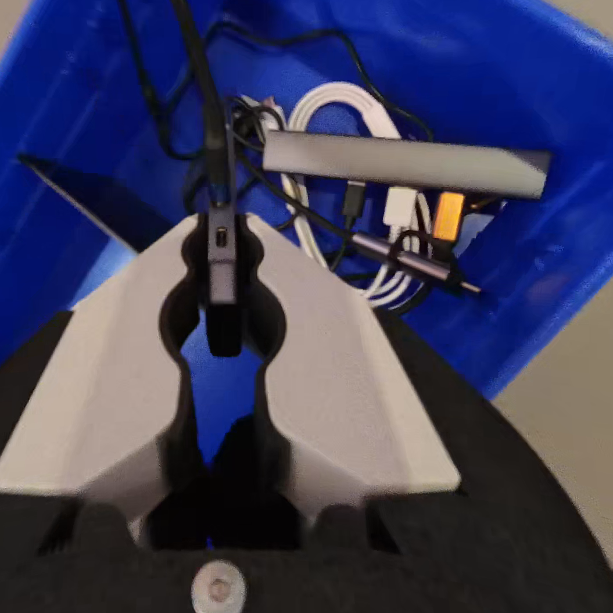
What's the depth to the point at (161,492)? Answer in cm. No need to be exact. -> 7 cm
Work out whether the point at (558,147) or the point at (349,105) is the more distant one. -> the point at (349,105)
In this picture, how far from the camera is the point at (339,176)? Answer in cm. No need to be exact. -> 22 cm
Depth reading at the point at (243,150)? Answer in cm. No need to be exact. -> 24 cm
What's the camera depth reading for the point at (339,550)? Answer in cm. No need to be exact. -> 6 cm
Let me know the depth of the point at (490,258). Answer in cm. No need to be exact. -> 22 cm
